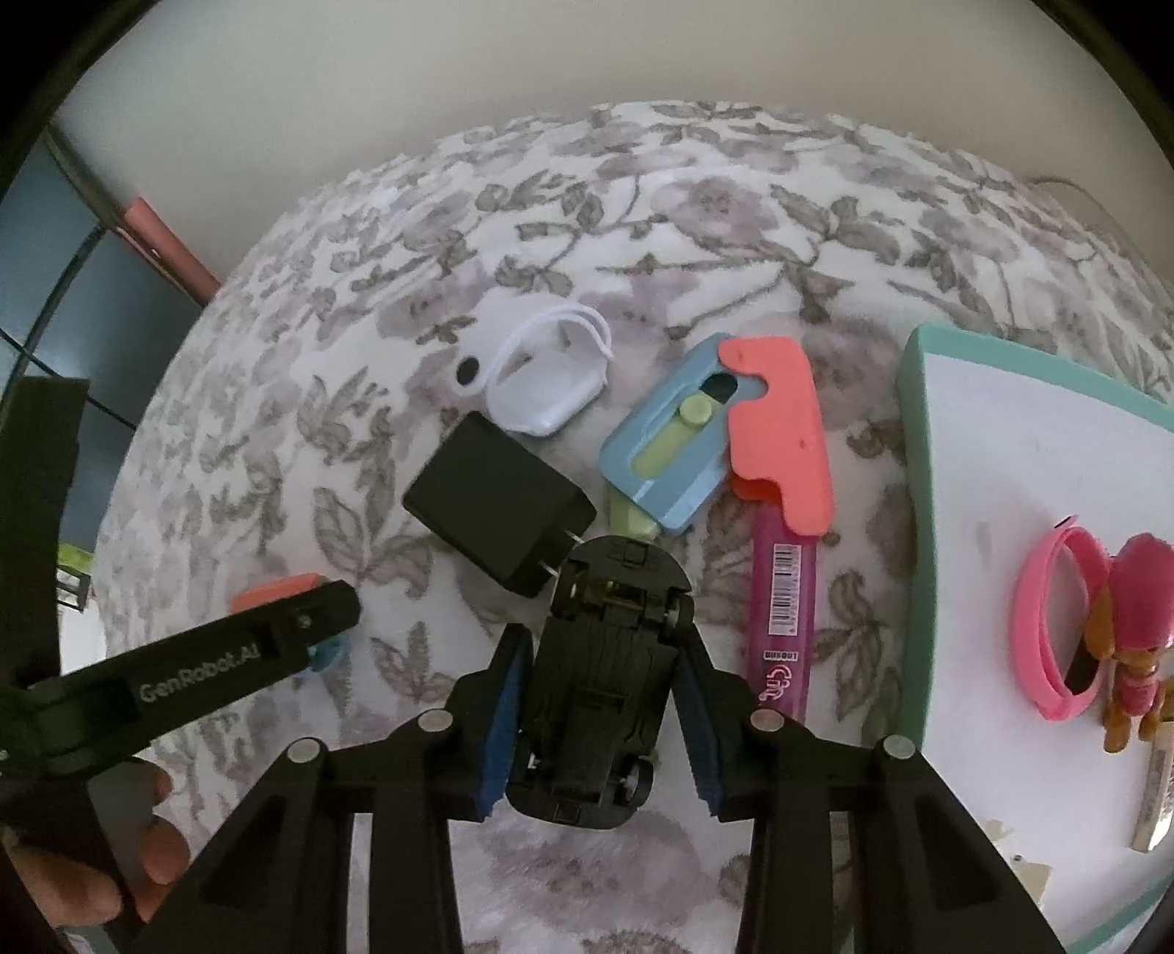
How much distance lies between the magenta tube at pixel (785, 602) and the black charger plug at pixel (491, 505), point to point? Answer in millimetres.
roughly 91 mm
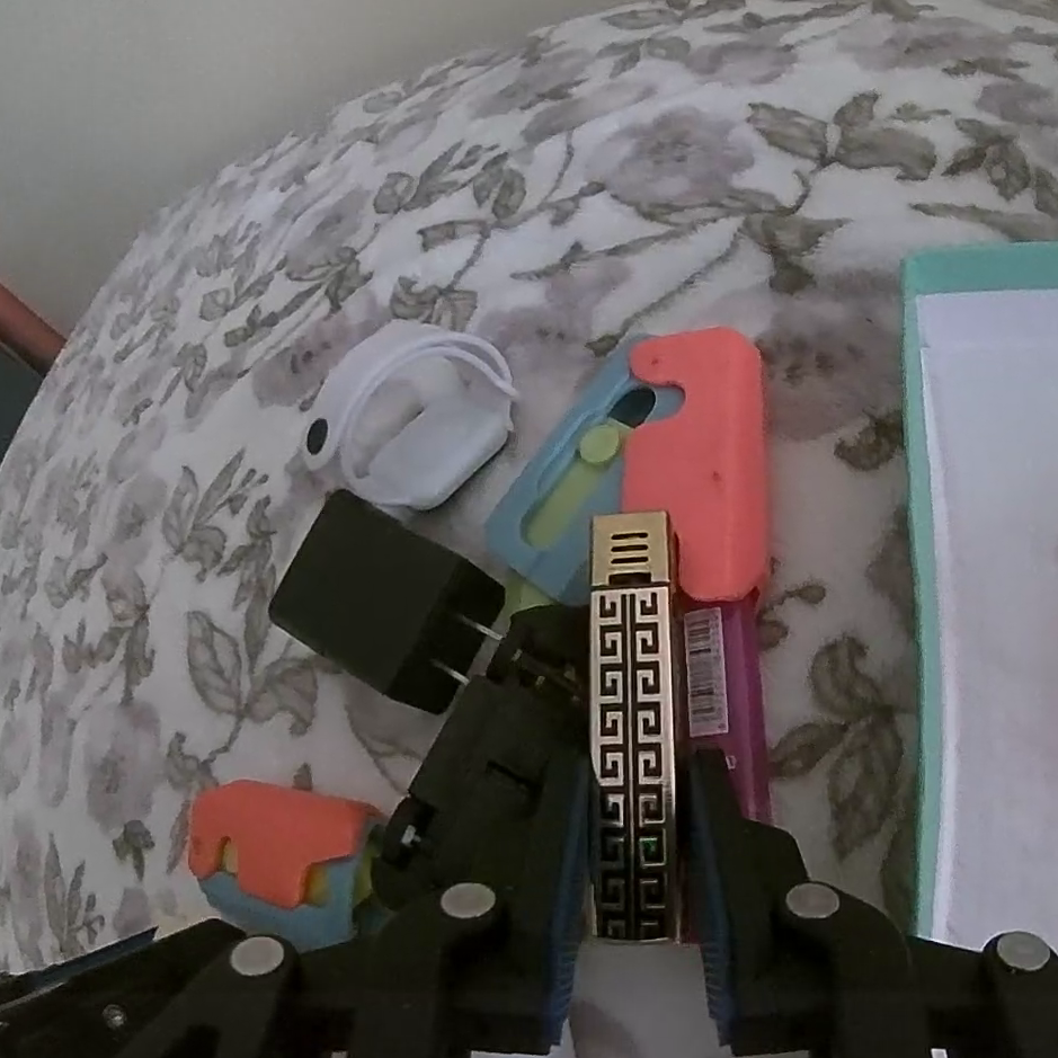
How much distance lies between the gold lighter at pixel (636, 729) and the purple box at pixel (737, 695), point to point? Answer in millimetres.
roughly 25 mm
